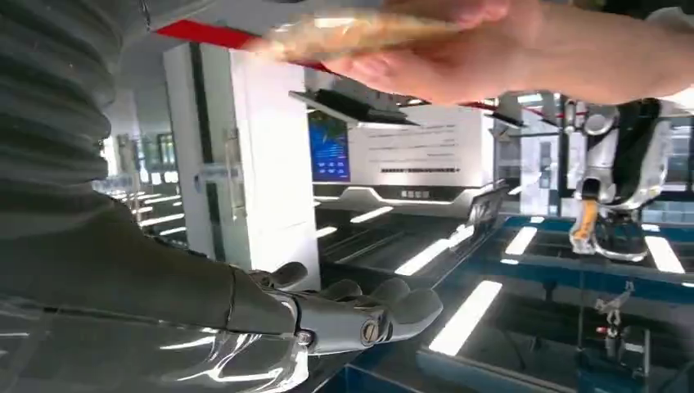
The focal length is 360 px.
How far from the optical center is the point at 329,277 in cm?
426.9

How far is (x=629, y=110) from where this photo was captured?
1493 mm

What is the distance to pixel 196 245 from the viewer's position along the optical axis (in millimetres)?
3712

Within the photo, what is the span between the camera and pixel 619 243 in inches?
66.92
